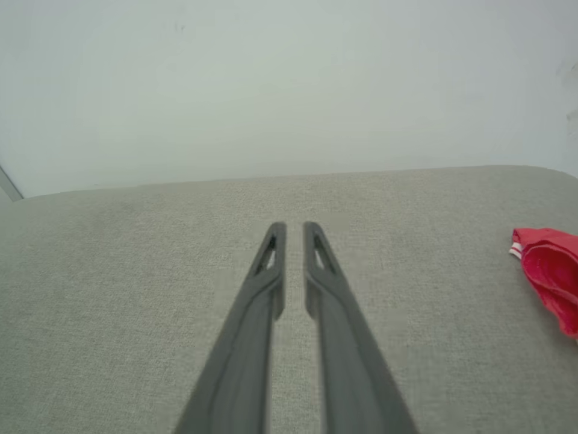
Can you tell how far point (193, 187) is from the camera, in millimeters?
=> 521 mm
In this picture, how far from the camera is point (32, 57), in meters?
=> 0.624 m
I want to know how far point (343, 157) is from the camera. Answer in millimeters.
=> 654 mm
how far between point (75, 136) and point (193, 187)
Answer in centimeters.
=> 44.4 cm
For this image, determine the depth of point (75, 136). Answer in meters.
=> 0.725 m
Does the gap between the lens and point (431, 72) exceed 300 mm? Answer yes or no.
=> yes
